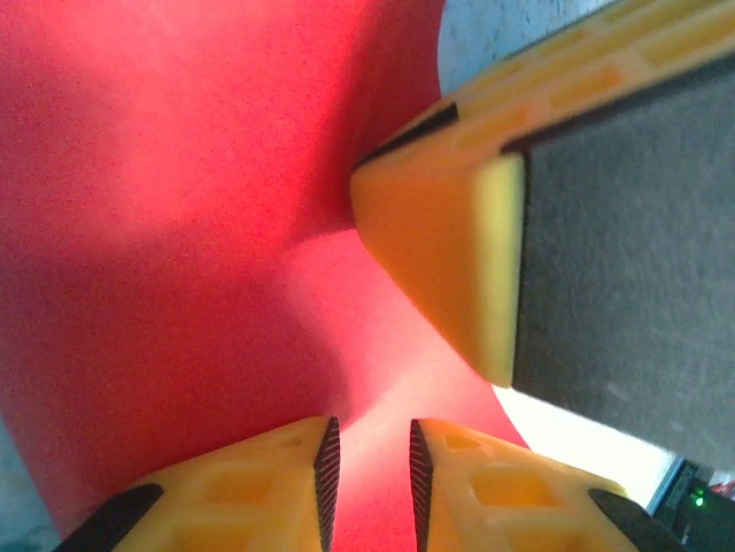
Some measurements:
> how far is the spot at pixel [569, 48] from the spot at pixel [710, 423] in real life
5.8 cm.
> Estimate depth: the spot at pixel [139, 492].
6.2 cm.
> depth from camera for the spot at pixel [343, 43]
7.8 cm.
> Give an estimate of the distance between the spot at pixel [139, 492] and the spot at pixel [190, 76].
5.9 cm.
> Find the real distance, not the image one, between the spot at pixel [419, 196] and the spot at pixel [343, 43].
3.7 cm.
